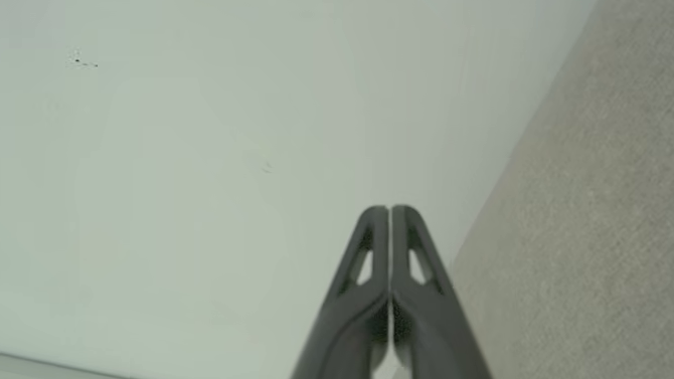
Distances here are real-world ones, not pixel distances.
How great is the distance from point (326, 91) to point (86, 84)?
31.9cm

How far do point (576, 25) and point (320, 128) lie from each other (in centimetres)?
34.4

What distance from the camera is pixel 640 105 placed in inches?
9.92

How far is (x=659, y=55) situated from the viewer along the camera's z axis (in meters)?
0.25

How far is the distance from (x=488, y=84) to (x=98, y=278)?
689 mm

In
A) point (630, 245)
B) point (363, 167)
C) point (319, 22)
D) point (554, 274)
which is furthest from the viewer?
point (363, 167)

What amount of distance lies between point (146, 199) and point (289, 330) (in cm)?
35.5

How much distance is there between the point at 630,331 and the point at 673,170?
0.08 m

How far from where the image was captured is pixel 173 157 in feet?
2.41

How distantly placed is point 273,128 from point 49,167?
0.33 metres

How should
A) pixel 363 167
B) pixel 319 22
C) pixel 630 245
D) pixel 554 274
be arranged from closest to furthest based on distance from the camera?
pixel 630 245 → pixel 554 274 → pixel 319 22 → pixel 363 167

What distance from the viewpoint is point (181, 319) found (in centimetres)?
91.2

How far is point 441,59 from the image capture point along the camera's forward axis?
594 mm

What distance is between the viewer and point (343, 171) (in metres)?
0.71

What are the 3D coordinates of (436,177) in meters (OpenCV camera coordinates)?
(0.141, -0.019, 0.692)

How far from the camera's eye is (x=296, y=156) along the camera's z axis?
706 mm

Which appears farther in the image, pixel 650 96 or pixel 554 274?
pixel 554 274

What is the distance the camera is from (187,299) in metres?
0.89

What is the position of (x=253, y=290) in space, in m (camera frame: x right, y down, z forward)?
(-0.146, 0.175, 0.876)

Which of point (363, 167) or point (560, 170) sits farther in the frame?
point (363, 167)

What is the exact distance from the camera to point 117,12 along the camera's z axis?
2.034ft

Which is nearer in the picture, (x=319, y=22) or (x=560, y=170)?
(x=560, y=170)

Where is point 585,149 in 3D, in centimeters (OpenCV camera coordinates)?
(15.7, -2.6, 29.6)
